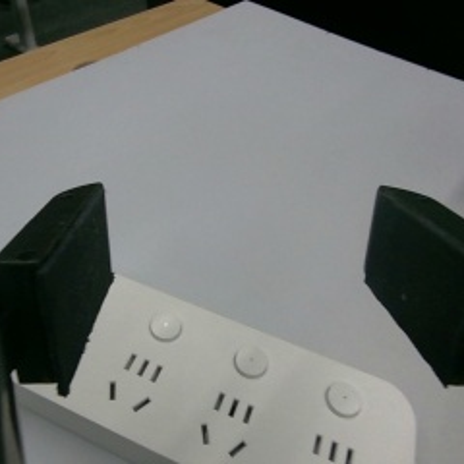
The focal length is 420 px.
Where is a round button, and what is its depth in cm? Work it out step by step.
Position in the image: (343, 399)
Edge pixels: (333, 410), (355, 388)
Span in the image = sqrt((355 - 333)**2 + (410 - 388)**2) = 31 px
Physical span ~ 1.4 cm
Depth = focal length * physical span / span in the image = 420 * 1.4 / 31 = 19.0 cm
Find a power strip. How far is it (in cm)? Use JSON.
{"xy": [196, 391], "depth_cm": 17.7}
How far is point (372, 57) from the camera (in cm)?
46.5
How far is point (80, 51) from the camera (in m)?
0.46
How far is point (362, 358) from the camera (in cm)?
22.5
